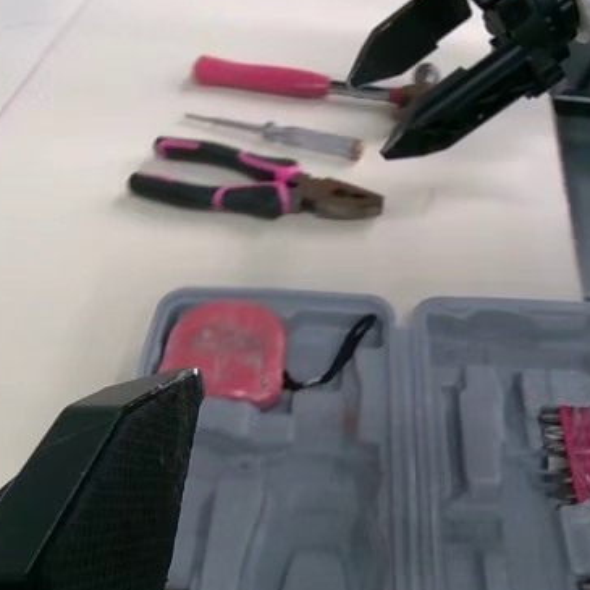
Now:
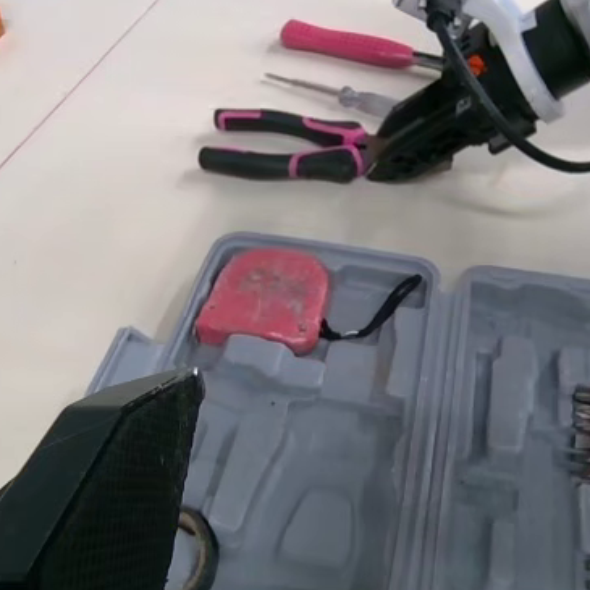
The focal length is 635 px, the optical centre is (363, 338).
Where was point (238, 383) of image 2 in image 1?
[208, 449]
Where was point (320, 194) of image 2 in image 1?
[259, 237]
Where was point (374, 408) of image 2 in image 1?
[348, 456]
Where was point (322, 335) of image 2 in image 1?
[285, 387]
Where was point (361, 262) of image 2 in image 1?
[313, 306]
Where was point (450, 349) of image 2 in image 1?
[416, 387]
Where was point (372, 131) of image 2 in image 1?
[306, 168]
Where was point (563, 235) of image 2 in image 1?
[503, 255]
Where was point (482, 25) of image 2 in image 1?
moved
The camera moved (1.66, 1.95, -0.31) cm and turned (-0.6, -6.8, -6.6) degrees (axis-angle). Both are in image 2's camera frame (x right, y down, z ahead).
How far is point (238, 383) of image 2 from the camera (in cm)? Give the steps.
Match in image 1: (208, 449)
Lens distortion: small
Corrected for the turn = (208, 449) rotated by (0.6, 6.8, 6.6) degrees = (275, 426)
Shift in y = 426 - 383 = 43 px
Pixels from centre = 426 - 338 = 88 px
Depth = (focal length × move down - pixels from centre × move ahead) / shift = (635 × 1.95 - 88 × (-0.31)) / 43 = (1238.25 - (-27.28)) / 43 = 1265.53 / 43 = 29.4 cm
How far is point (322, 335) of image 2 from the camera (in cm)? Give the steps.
Match in image 1: (285, 387)
Lens distortion: small
Corrected for the turn = (285, 387) rotated by (0.6, 6.8, 6.6) degrees = (356, 375)
Shift in y = 375 - 335 = 40 px
Pixels from centre = 375 - 338 = 37 px
Depth = (focal length × move down - pixels from centre × move ahead) / shift = (635 × 1.95 - 37 × (-0.31)) / 40 = (1238.25 - (-11.47)) / 40 = 1249.72 / 40 = 31.2 cm
